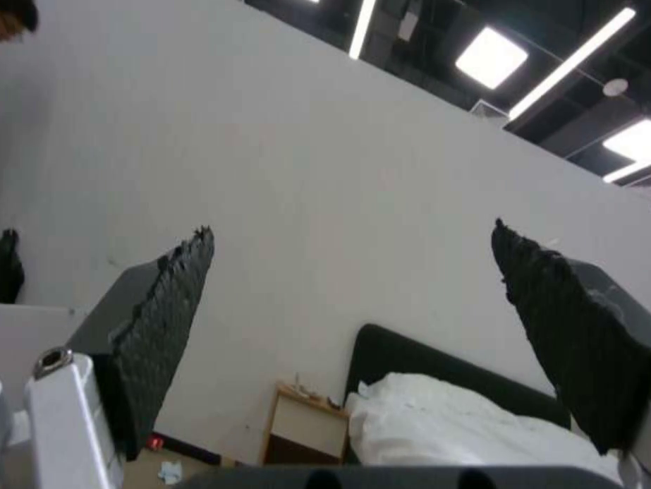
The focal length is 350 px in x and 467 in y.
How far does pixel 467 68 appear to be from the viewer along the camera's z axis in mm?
3993

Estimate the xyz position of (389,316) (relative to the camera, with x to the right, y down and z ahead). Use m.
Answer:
(0.390, 0.326, 2.074)

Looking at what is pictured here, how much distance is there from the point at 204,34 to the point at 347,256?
1.33 m

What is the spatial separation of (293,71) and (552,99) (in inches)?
164.79

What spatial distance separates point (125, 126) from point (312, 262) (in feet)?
4.04

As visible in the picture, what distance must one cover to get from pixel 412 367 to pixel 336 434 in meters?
0.60

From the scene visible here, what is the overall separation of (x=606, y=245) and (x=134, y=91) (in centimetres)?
313.7

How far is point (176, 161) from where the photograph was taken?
2000 millimetres

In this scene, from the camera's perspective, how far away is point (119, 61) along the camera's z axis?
200.1 cm

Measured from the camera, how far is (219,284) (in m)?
1.97

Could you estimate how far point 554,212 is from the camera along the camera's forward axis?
2309 millimetres

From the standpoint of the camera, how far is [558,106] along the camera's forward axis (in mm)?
4680

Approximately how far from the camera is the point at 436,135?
224.2 cm

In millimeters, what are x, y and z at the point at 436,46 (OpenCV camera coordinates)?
(1469, -1961, 4510)

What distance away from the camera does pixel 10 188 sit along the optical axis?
6.104 ft

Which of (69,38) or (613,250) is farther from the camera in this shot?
(613,250)

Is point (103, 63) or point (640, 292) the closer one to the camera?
point (103, 63)

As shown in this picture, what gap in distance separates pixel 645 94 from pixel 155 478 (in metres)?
5.49

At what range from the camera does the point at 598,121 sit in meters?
4.39

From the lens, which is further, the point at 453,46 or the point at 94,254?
the point at 453,46

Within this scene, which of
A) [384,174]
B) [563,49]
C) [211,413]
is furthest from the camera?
[563,49]

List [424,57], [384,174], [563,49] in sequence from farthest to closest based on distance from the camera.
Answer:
[424,57] → [563,49] → [384,174]

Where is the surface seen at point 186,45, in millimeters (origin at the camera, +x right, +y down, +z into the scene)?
(-831, -895, 2054)
